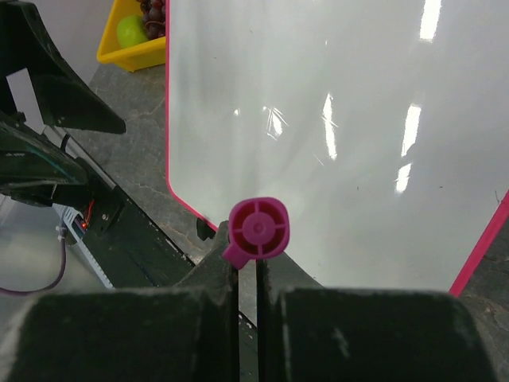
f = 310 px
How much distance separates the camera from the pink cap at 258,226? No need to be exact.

The camera is 9 cm from the pink cap at 258,226.

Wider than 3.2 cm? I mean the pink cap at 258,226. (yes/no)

no

